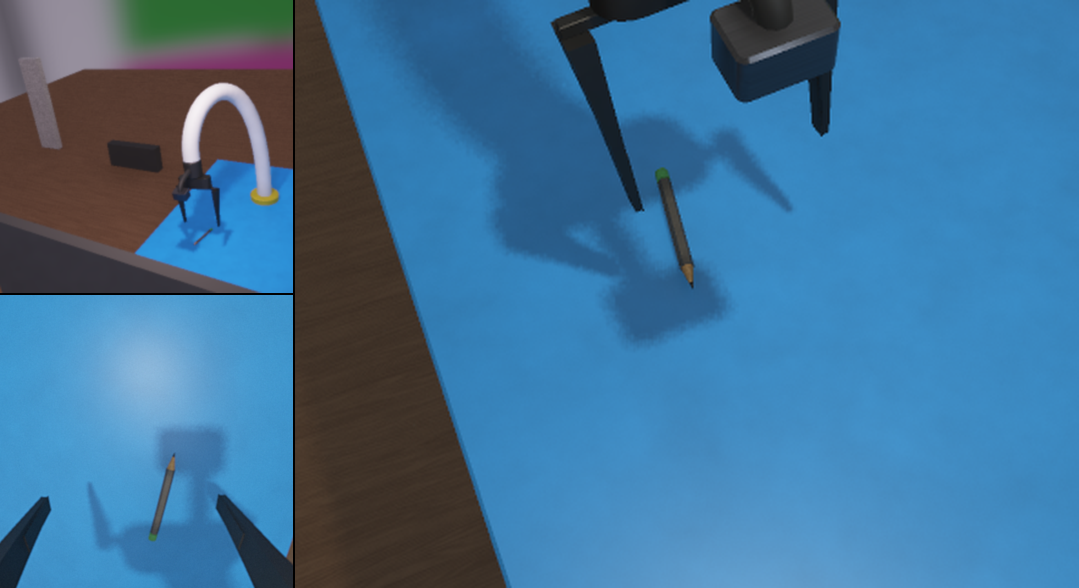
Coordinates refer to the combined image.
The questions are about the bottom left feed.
Relative to my fingertips, how far to the side is the pencil? [inches] Digits only. Count left as positive. -1.0
Approach-axis distance from fingertips to the pencil, please. [inches] Digits only. 2.4
